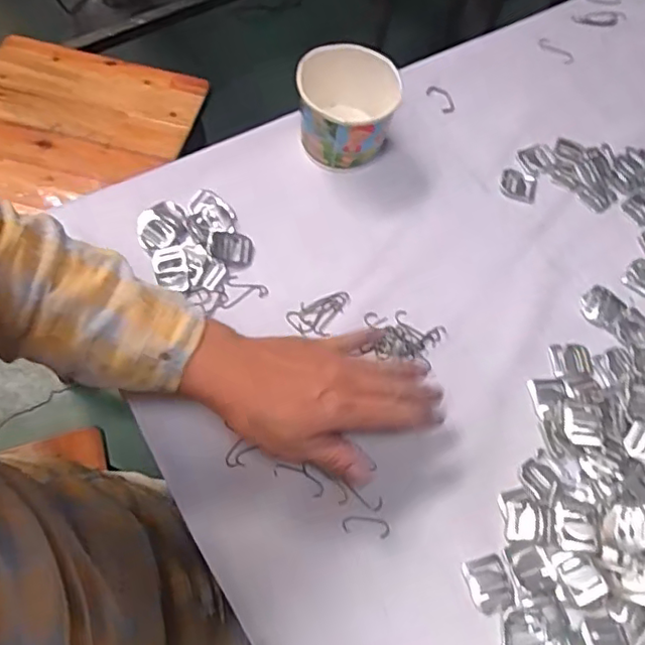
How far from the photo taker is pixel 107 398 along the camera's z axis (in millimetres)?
1269

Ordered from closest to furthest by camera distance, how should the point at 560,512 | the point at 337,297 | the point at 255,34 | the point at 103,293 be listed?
the point at 103,293, the point at 560,512, the point at 337,297, the point at 255,34

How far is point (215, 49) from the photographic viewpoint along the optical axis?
6.363ft

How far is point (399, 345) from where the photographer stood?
19.37 inches

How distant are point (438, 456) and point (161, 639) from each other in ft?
0.77

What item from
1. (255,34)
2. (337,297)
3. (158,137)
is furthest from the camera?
(255,34)

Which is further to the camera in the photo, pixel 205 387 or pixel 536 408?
pixel 536 408

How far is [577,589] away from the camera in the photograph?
414 millimetres

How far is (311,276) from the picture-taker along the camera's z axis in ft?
1.69

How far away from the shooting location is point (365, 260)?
52.4cm

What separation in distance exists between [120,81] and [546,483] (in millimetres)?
737

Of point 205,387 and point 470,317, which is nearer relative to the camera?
point 205,387

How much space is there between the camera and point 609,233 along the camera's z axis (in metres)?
0.56

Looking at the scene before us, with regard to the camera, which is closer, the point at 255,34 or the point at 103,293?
the point at 103,293

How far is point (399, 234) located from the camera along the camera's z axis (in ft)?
1.77

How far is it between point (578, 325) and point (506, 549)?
207mm

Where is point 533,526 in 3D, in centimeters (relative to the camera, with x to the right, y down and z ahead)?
(15.5, 15.0, 43.3)

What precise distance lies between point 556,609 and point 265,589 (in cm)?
20.5

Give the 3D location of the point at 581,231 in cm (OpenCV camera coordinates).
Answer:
(24.8, -8.8, 56.5)

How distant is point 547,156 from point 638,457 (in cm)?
30.5

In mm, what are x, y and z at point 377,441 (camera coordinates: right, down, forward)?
(43, 93, 457)

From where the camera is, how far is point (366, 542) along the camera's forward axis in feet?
1.40

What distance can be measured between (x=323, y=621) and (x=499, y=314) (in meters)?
0.28
